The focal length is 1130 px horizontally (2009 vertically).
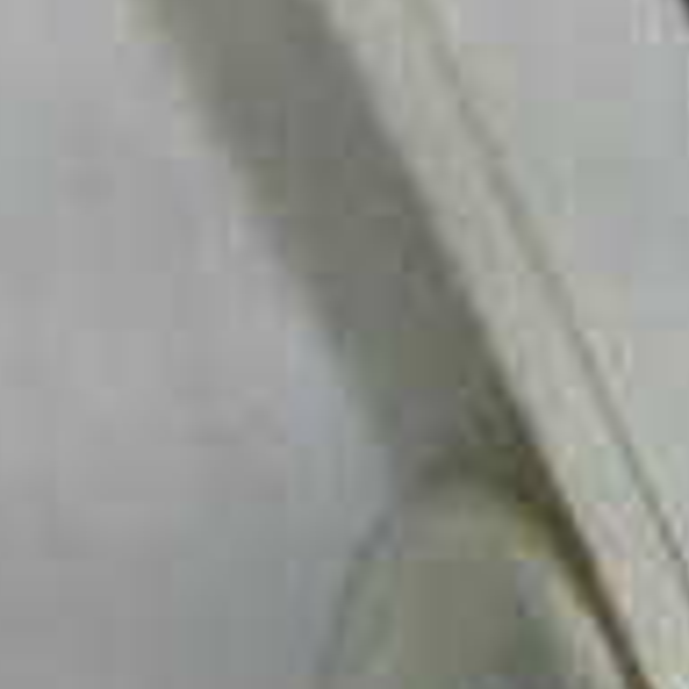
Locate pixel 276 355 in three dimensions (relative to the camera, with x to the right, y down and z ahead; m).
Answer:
(-0.008, 0.001, 0.141)

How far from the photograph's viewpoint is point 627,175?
112mm

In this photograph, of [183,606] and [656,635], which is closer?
[656,635]

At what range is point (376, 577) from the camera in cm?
13.6

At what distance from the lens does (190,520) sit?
14.2 centimetres

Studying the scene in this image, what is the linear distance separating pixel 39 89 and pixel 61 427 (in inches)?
0.87

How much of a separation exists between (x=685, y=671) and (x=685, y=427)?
1.5 centimetres

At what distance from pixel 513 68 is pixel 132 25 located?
48mm

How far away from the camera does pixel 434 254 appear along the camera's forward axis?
0.459 feet

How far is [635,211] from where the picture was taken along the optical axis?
0.368 ft

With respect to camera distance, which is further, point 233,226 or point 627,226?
point 233,226

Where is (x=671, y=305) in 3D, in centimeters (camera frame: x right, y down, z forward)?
(3.3, -0.2, 11.3)

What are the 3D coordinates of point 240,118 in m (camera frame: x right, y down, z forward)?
(-0.012, -0.015, 0.139)

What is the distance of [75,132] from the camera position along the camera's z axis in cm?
13.9

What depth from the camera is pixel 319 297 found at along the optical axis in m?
0.140

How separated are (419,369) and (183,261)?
0.029 m

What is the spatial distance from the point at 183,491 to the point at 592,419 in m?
0.053

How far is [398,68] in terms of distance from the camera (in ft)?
0.366

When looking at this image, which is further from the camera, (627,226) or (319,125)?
(319,125)

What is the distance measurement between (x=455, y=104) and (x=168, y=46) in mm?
41

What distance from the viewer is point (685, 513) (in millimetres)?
115
